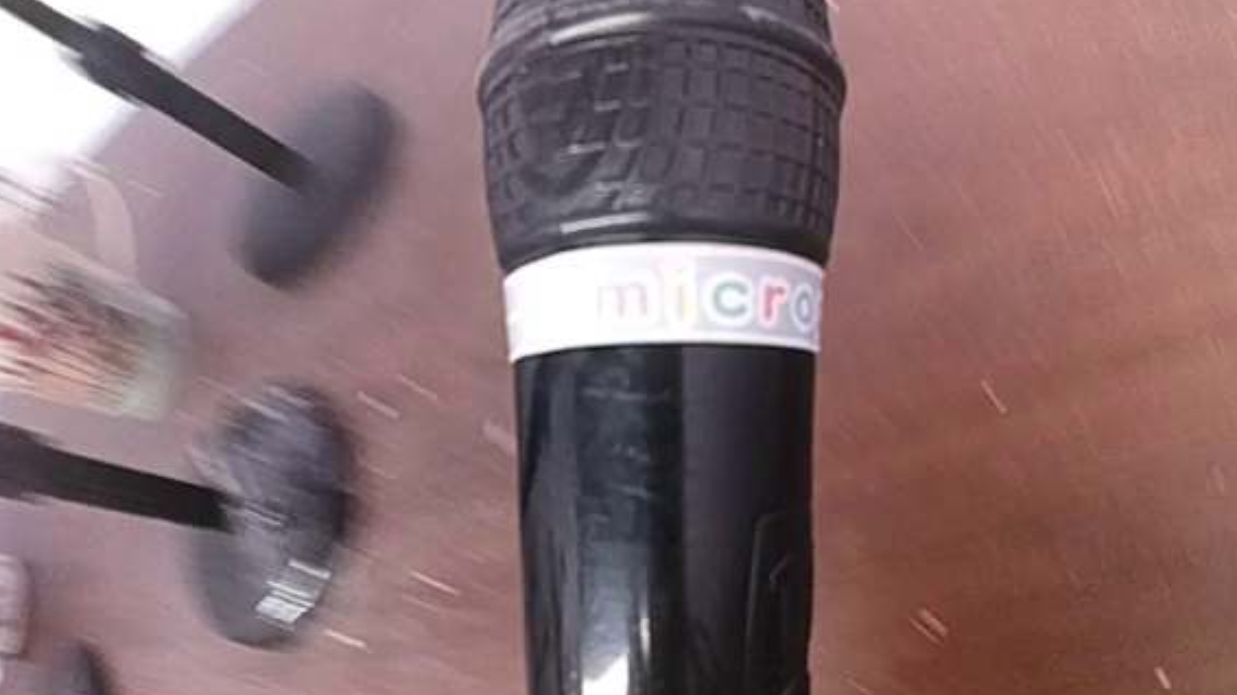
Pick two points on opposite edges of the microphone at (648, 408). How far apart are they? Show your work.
Actual size ≈ 3.1 cm
Edges: (516, 408), (811, 408)
Size in pixels = 811 - 516 = 295 px
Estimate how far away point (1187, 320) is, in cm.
16.4
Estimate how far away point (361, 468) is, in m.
0.275
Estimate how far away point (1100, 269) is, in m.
0.178
